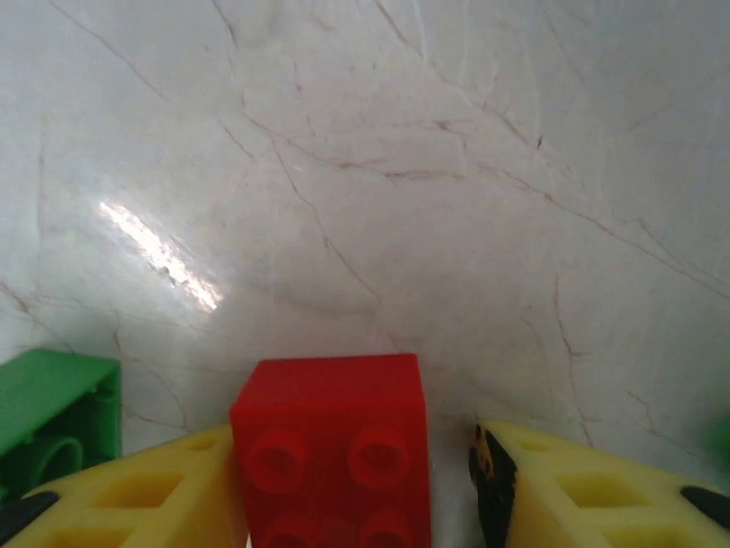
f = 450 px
Tell me: right or left, which direction moves the gripper toward the green lego located at [59, 399]? -> left
In the picture, is the red lego located at [331, 428] further left or further right than the green lego located at [59, 399]? -> right
what vertical direction in the picture gets the gripper away from the green lego located at [59, 399], down or up? -> down
